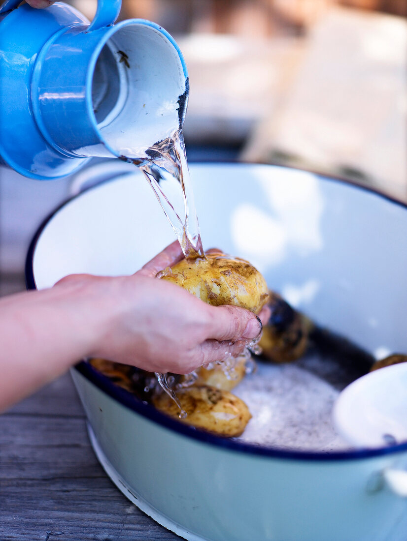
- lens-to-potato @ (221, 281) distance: 59.2 cm.
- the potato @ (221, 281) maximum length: 7.8 cm.
